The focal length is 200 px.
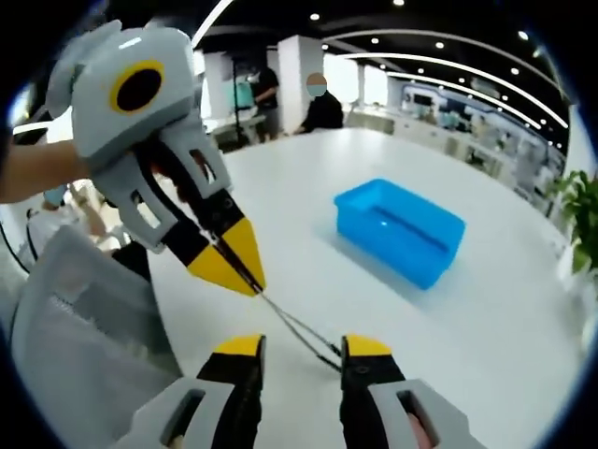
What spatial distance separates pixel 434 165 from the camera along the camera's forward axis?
0.568 m

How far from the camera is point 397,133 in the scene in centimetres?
213.0

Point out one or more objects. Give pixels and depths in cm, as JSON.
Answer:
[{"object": "container", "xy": [401, 229], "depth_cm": 29.2}]

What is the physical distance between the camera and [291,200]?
1.208 feet

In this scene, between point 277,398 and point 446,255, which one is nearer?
point 277,398

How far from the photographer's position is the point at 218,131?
165.0 cm

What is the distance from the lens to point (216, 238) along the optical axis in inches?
4.67

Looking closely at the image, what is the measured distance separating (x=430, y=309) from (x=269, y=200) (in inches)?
12.71

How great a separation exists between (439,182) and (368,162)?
224 millimetres

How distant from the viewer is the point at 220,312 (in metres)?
0.196

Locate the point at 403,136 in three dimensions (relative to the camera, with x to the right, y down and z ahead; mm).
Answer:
(1325, -1341, 2088)

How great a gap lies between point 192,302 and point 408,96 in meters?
5.733

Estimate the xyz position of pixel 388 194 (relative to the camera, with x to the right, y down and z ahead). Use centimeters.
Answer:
(14.8, -7.7, 31.0)

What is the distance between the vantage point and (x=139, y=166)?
8.4cm

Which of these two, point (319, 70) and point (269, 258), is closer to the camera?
point (269, 258)

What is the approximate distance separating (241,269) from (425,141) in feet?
8.724

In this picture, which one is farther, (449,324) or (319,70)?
(319,70)

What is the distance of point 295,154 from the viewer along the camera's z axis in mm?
597
